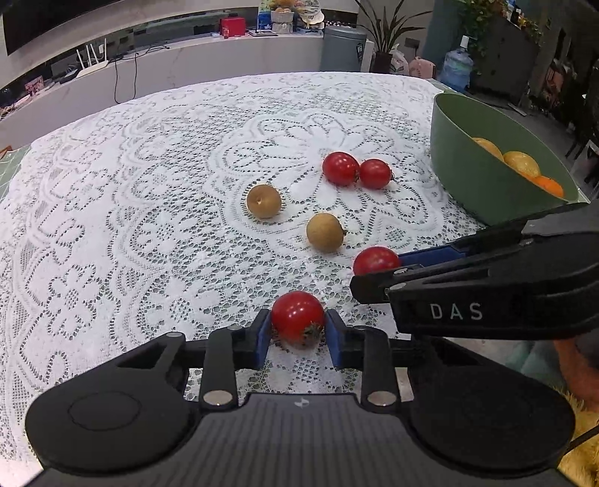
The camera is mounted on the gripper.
(1) I'm wondering whether the small round brown fruit at column 262, row 200 is less wide than 4.6 cm.
(A) Yes (B) No
Solution: A
(2) Roughly how far is the green plastic bowl at column 483, row 185 from the small round brown fruit at column 262, row 200 in the actual scene?
(A) 19.0 cm (B) 11.0 cm (C) 33.0 cm
Solution: A
(3) Depth of the small round brown fruit at column 262, row 200 from the viewer?
(A) 9.4 cm (B) 20.8 cm
Solution: B
(4) How far back from the lens is the green plastic bowl at column 483, row 185?
(A) 9.8 cm (B) 20.3 cm
Solution: B
